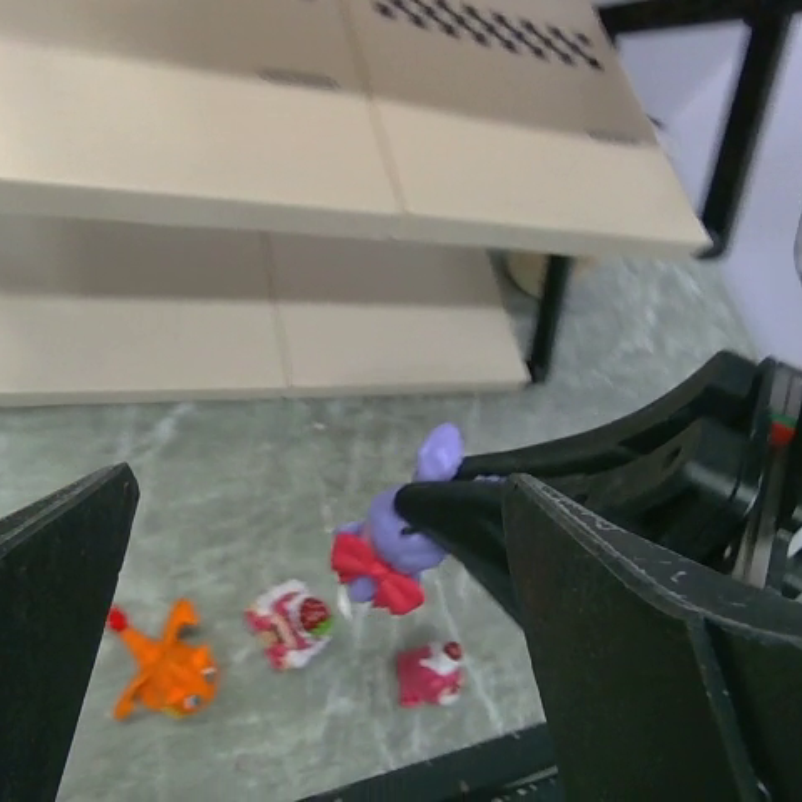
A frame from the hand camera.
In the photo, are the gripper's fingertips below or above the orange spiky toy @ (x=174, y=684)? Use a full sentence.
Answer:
In the photo, the gripper's fingertips are above the orange spiky toy @ (x=174, y=684).
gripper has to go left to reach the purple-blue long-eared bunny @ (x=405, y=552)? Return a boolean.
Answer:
False
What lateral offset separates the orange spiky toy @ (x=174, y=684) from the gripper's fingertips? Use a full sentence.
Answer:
The sideways correction needed to align the end effector with the orange spiky toy @ (x=174, y=684) is 4 inches left.
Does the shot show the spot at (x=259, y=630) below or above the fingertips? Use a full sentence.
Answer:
In the shot, the spot at (x=259, y=630) is below the fingertips.
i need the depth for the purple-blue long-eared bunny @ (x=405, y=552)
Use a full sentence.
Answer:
The purple-blue long-eared bunny @ (x=405, y=552) lies at roughly 10 inches from the camera.
